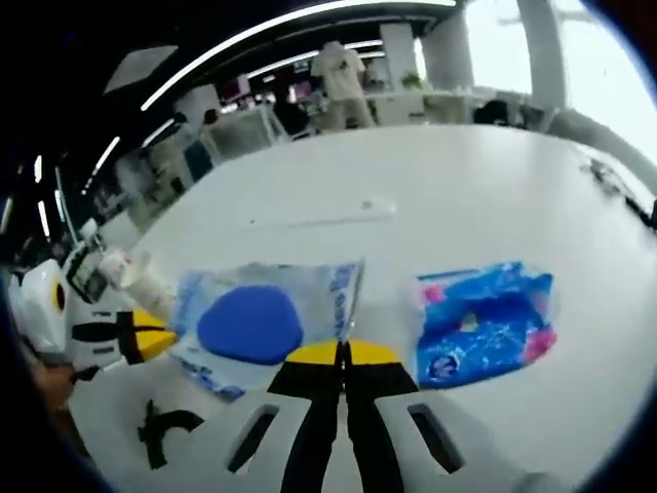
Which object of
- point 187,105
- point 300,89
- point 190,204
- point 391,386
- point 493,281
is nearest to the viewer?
point 391,386

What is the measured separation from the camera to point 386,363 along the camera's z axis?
82 millimetres

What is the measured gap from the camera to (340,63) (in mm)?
1687

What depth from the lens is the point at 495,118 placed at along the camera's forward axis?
140.2 centimetres

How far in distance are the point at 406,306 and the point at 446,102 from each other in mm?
3439

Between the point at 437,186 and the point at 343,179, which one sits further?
the point at 343,179

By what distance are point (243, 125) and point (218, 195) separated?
0.95 meters

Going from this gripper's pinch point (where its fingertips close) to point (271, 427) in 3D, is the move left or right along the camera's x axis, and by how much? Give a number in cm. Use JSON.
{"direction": "left", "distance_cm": 3.2}

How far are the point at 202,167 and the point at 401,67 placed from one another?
460.7 centimetres

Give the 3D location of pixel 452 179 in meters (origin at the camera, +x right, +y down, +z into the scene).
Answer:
(0.202, -0.117, 0.336)

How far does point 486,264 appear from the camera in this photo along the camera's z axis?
0.19 meters

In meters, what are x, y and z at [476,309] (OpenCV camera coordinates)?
(0.105, 0.049, 0.136)

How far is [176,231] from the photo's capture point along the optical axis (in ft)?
1.43

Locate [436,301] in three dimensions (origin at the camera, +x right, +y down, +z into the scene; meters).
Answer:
(0.067, 0.038, 0.135)

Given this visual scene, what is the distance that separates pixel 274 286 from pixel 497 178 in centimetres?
41.2

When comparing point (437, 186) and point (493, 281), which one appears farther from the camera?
point (437, 186)

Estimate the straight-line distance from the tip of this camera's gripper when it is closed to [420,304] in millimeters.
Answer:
84

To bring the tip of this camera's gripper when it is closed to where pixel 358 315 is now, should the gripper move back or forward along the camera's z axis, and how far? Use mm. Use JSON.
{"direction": "forward", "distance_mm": 62}

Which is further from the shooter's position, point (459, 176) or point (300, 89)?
point (300, 89)

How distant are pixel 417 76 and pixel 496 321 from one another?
3.42 metres

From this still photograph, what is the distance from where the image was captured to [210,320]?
0.19 metres

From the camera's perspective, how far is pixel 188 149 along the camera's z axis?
2505 millimetres

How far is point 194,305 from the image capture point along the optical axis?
0.672 feet

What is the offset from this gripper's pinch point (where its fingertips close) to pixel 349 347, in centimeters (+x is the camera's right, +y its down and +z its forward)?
(-0.6, -0.5, -2.8)

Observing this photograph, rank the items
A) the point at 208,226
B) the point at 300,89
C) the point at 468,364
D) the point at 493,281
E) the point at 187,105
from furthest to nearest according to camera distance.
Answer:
the point at 187,105, the point at 300,89, the point at 208,226, the point at 493,281, the point at 468,364

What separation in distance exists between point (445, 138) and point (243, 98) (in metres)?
3.18

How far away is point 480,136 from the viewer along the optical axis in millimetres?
519
